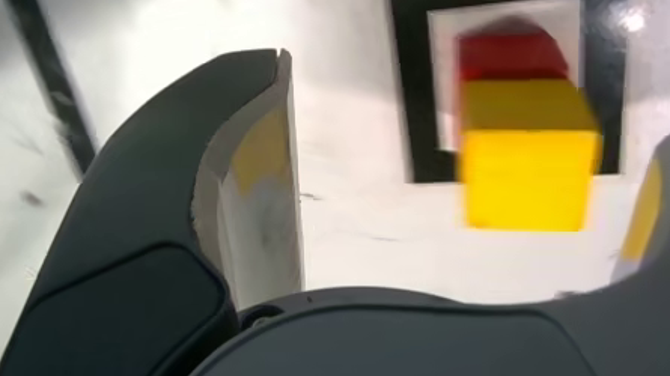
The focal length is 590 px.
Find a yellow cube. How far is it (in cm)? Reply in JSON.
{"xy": [527, 133], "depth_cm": 18.5}
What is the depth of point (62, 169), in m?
0.343
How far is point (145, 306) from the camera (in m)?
0.067
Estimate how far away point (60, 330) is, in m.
0.066
